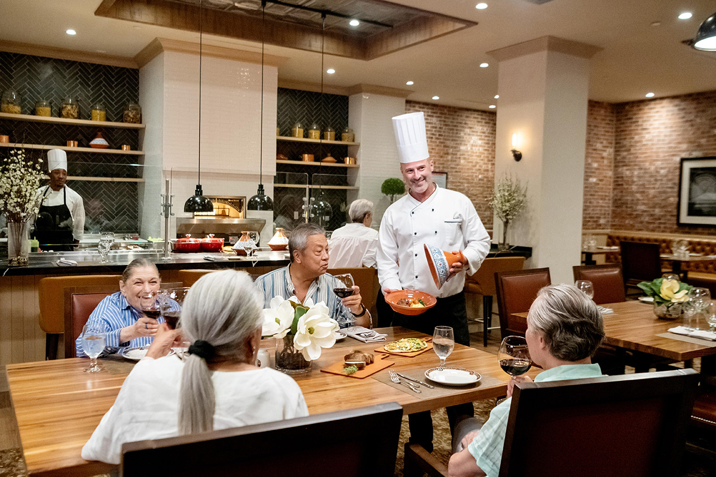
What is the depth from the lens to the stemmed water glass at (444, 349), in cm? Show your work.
Edge pixels: (439, 326), (443, 368)
True size across the view: about 15.6 cm
Size in pixels = sqrt((443 - 439)^2 + (368 - 326)^2) = 42 px
Focal length: about 570 px
Depth = focal length * true size / size in pixels = 570 * 15.6 / 42 = 211.7 cm
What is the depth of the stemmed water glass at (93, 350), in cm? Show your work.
Edge pixels: (93, 322), (93, 372)
True size across the view: about 17.7 cm
Size in pixels = 372 - 322 = 50 px
Depth = focal length * true size / size in pixels = 570 * 17.7 / 50 = 201.8 cm
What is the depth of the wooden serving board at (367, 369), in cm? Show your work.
Edge pixels: (330, 373), (393, 361)
True size across the view: about 24.1 cm
Size in pixels = sqrt((393 - 330)^2 + (373 - 361)^2) = 64 px
Depth = focal length * true size / size in pixels = 570 * 24.1 / 64 = 214.6 cm
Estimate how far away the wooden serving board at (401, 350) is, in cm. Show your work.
Edge pixels: (374, 351), (431, 345)
True size across the view: about 24.8 cm
Size in pixels = sqrt((431 - 374)^2 + (351 - 345)^2) = 57 px
Depth = focal length * true size / size in pixels = 570 * 24.8 / 57 = 248.0 cm
